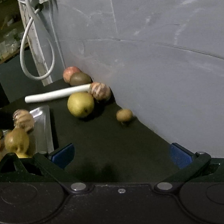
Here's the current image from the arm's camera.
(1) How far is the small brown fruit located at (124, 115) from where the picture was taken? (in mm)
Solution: It's roughly 255 millimetres from the lens.
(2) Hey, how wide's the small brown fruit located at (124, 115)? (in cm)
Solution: That'd be about 2.9 centimetres.
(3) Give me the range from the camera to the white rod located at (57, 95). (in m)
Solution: It's about 0.378 metres away.
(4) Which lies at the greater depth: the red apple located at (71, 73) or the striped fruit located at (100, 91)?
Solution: The red apple, I'd say.
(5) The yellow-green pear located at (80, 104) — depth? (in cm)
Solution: Roughly 26.7 centimetres from the viewpoint.
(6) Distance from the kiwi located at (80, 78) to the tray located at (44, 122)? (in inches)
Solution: It comes to 6.1 inches.
